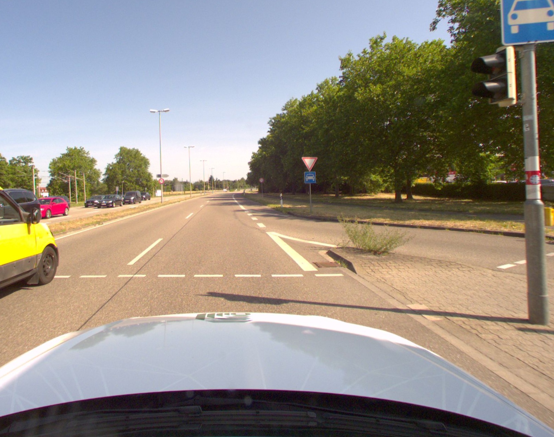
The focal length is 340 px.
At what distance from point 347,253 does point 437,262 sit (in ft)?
5.20

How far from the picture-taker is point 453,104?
19438 mm

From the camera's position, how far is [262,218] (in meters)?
16.9

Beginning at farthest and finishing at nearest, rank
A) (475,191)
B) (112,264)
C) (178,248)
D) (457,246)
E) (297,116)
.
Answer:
(297,116) → (475,191) → (457,246) → (178,248) → (112,264)

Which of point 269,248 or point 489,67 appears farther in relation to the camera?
point 269,248

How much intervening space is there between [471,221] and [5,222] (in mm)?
14057

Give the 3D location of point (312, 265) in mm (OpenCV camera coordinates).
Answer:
(623, 893, 6960)

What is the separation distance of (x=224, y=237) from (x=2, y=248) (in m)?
6.88

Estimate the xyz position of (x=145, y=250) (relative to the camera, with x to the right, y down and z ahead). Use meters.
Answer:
(-3.42, 0.82, 8.29)

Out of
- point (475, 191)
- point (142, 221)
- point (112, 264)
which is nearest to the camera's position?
point (112, 264)

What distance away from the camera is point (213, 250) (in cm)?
828

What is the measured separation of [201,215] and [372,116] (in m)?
18.8

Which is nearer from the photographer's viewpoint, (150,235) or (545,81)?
(150,235)

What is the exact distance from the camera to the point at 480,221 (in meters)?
14.0

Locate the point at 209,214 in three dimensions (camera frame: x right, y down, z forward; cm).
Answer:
(-424, -23, 2024)

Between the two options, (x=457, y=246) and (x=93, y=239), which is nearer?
(x=457, y=246)

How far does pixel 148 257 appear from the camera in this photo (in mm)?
7380

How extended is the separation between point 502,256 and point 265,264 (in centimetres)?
489

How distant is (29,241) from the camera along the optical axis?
466cm

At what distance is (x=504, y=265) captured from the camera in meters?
7.00

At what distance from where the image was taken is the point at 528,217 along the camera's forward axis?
16.1m

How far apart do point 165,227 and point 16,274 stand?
918 cm

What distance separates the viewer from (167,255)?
7630 millimetres
